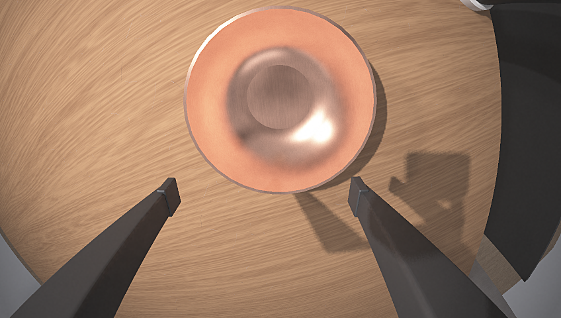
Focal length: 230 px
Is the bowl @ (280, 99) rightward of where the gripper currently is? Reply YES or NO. YES
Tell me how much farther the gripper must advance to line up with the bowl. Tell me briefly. Something like 13.8 cm.
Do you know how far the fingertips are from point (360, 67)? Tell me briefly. Estimated at 14.0 cm.
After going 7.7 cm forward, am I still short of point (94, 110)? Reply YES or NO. YES
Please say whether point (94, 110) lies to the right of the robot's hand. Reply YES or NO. NO
